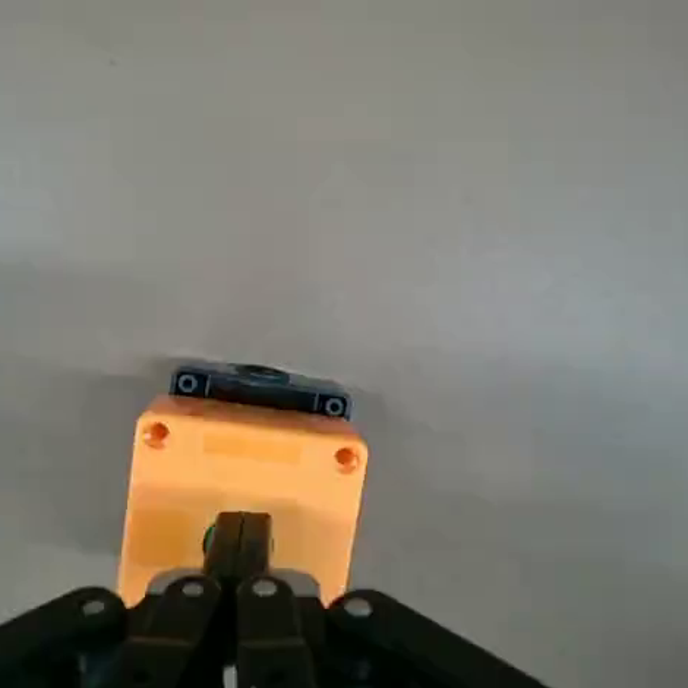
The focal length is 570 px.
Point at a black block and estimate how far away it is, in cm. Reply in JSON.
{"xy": [258, 390], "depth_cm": 21.7}
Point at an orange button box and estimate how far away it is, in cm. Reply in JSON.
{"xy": [246, 489], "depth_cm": 17.0}
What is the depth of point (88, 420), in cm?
24.4
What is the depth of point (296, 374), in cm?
24.6
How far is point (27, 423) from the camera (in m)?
0.243
